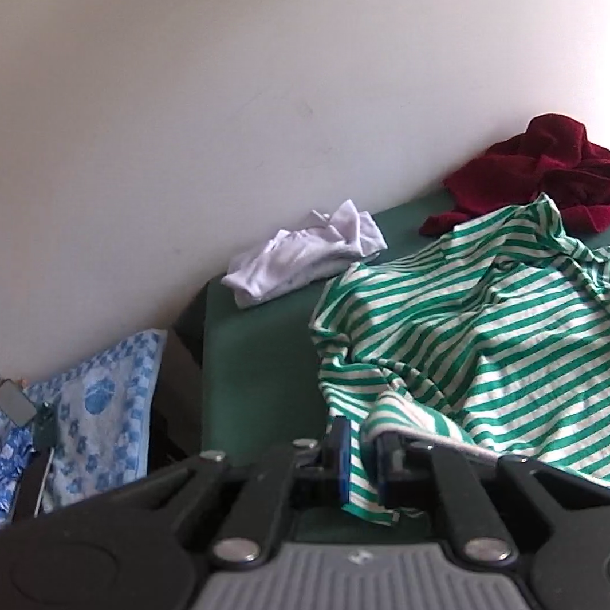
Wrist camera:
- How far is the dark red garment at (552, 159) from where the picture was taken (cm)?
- 62.3 cm
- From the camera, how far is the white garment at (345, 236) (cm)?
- 65.0 cm
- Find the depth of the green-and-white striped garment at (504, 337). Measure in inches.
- 16.9 in
